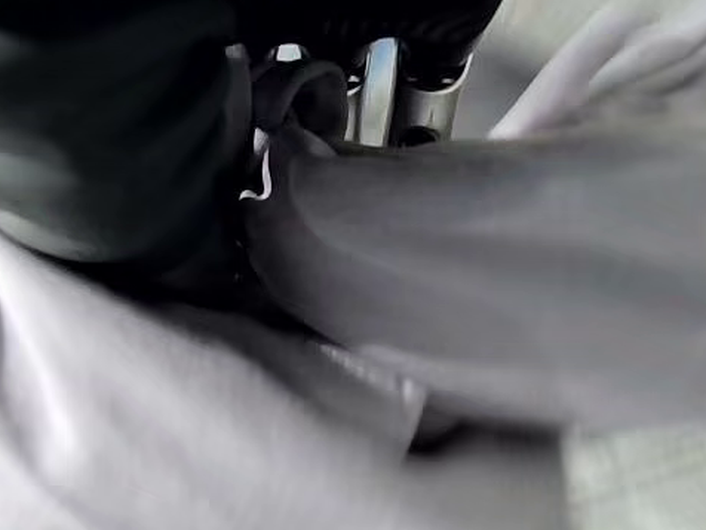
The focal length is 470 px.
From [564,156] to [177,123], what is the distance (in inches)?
3.03

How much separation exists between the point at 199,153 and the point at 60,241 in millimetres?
28

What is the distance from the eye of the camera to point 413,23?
8.4cm

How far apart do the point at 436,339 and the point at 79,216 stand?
0.069 m

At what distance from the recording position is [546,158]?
0.104 meters

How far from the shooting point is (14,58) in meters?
0.051

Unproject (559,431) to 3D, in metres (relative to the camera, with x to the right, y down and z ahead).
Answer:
(0.041, 0.034, 0.100)

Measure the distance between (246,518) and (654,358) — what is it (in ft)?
0.279

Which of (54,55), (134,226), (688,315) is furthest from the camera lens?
(688,315)

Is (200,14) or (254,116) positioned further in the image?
(254,116)

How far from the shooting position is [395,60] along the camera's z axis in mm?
93

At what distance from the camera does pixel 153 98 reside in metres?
0.066

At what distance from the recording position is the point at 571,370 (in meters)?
0.101

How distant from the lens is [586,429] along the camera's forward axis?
10.0 cm

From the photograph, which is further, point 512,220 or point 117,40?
point 512,220

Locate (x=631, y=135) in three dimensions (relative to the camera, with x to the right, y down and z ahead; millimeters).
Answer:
(55, -26, 107)

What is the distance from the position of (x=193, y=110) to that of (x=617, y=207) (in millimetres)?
84

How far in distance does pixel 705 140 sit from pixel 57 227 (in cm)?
12.3

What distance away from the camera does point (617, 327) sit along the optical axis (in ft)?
0.335

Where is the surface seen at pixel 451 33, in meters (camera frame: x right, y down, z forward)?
(0.017, -0.040, 0.088)

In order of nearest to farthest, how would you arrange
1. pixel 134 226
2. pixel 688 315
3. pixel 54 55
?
pixel 54 55, pixel 134 226, pixel 688 315

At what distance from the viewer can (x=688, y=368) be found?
0.103 meters

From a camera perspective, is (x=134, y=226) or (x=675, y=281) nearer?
(x=134, y=226)
